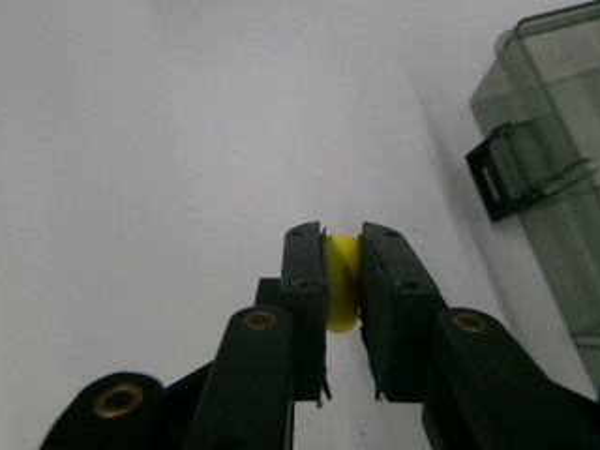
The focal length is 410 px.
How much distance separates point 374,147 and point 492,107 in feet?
0.14

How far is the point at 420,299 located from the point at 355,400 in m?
0.08

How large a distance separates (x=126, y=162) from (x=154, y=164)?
0.01 metres

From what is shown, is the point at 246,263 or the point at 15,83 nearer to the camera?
the point at 246,263

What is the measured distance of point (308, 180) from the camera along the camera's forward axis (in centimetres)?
15.7

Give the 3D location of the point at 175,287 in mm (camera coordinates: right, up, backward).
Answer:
(-46, -23, -149)

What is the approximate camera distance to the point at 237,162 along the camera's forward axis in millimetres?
160

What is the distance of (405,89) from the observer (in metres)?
0.17

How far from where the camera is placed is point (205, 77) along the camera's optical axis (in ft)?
0.56

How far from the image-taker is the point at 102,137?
6.49 inches

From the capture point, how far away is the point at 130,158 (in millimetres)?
162

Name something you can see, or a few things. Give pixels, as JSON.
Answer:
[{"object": "box", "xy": [599, 188]}]

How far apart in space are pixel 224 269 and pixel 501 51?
4.64 inches

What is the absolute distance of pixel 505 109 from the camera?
13.4 centimetres

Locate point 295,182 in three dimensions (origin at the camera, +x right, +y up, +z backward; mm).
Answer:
(-2, 16, -157)

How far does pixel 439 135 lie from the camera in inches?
6.32
